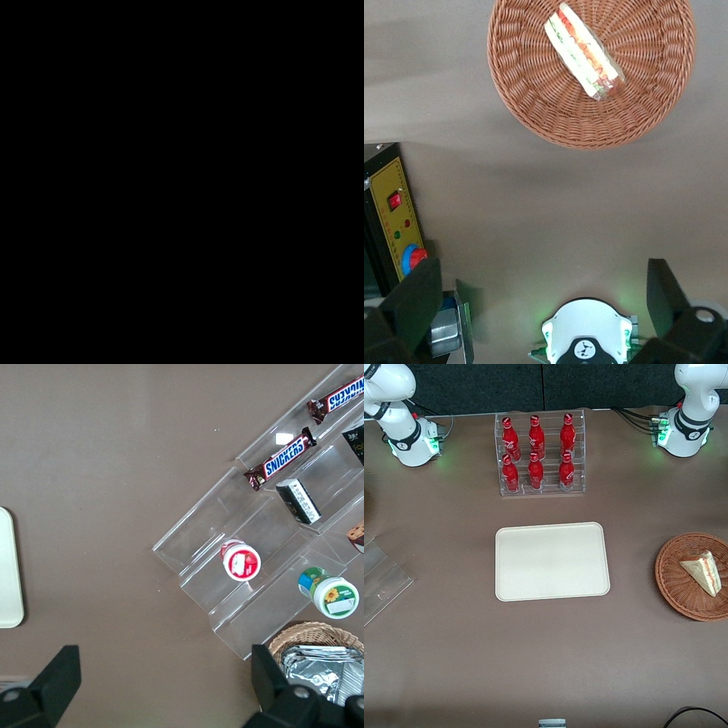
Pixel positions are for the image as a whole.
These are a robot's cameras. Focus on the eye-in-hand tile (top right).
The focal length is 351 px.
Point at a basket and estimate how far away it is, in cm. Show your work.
Position in the image: (519, 103)
Edges: (487, 40), (695, 40)
Apparent span = 695 - 487 = 208 px
Real span ≈ 28.8 cm
Distance = focal length * real span / apparent span = 351 * 28.8 / 208 = 48.6 cm
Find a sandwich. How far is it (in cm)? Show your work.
Position in the image: (584, 53)
Edges: (564, 64), (597, 39)
Apparent span = sqrt((597 - 564)^2 + (64 - 39)^2) = 41 px
Real span ≈ 5.3 cm
Distance = focal length * real span / apparent span = 351 * 5.3 / 41 = 45.4 cm
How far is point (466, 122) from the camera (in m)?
0.594
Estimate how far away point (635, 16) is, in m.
0.511
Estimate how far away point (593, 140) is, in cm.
54.7
